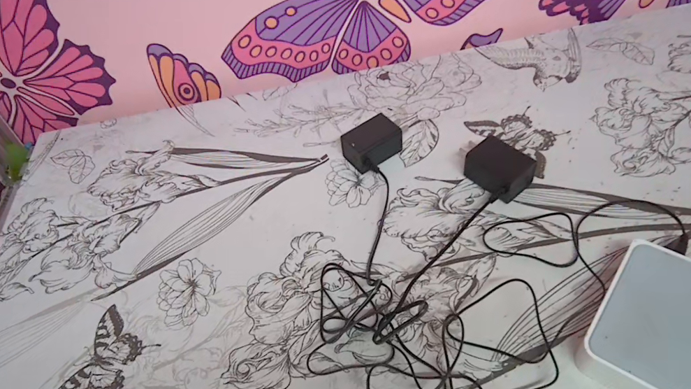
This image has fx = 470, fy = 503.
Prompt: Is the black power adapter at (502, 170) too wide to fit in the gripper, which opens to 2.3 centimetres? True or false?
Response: true

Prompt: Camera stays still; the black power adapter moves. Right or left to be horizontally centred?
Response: left

